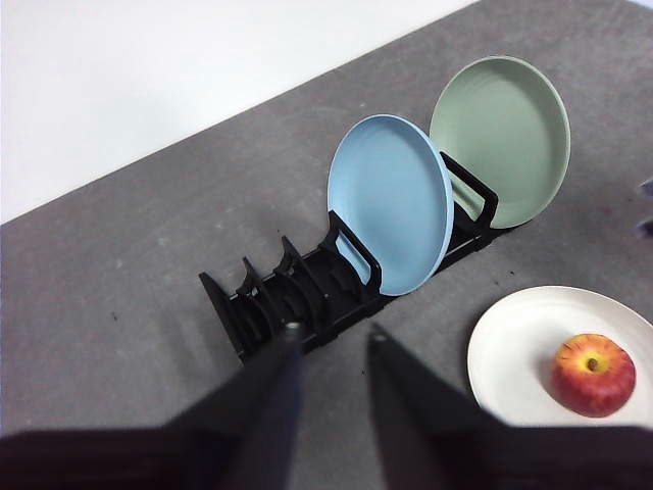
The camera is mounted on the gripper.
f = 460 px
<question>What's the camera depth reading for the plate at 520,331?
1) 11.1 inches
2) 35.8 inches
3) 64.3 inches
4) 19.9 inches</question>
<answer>4</answer>
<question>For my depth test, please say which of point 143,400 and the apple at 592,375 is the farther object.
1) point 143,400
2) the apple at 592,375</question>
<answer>1</answer>
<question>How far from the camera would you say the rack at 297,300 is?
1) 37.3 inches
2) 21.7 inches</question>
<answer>2</answer>
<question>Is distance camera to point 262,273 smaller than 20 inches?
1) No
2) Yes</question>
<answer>1</answer>
